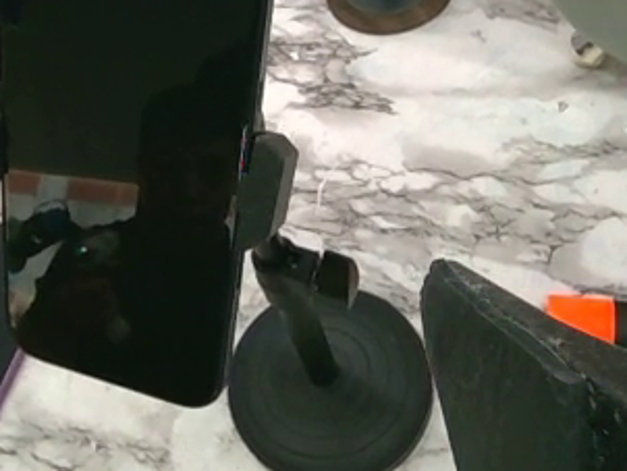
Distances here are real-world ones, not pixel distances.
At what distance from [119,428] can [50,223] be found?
0.929ft

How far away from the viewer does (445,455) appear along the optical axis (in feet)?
1.438

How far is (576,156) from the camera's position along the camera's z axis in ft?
1.668

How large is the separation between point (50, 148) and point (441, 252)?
32.0 centimetres

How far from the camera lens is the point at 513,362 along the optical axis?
4.28 inches

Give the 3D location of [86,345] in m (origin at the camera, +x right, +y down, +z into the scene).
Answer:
(-0.066, 0.032, 0.234)

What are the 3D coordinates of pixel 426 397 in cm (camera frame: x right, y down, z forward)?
(5.8, 8.4, 44.4)

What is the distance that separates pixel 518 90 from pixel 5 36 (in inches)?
15.87

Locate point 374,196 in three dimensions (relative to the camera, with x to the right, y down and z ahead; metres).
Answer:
(0.037, -0.025, 0.519)

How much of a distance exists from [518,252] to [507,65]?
0.453 feet

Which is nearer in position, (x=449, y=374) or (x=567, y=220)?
(x=449, y=374)

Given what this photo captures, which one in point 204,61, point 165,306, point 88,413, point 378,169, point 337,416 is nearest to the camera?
point 204,61

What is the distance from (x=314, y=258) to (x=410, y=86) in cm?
26.6

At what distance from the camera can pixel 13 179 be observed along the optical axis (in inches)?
8.51

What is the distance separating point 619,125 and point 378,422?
0.770ft

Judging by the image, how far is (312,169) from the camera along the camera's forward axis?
1.761 ft

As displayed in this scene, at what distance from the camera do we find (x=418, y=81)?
555 mm

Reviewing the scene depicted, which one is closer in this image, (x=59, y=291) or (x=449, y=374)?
(x=449, y=374)

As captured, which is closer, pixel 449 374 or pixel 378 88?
pixel 449 374

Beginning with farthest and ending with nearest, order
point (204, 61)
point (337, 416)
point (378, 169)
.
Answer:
1. point (378, 169)
2. point (337, 416)
3. point (204, 61)

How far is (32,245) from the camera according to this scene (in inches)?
8.82

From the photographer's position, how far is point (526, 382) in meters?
0.105

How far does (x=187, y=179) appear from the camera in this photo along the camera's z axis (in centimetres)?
20.2
